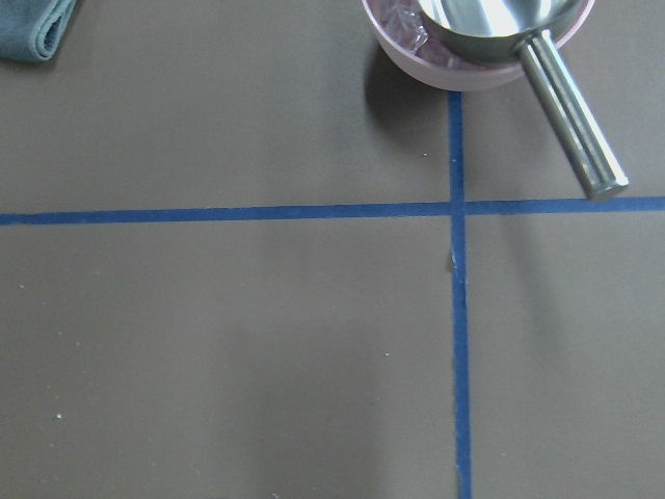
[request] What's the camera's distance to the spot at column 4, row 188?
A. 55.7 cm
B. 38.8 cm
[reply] B.
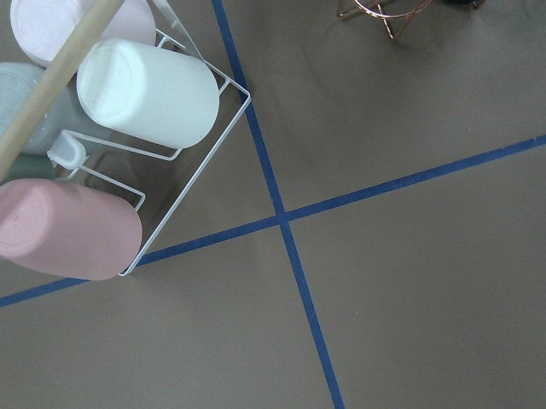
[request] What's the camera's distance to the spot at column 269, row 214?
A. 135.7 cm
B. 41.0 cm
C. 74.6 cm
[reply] B.
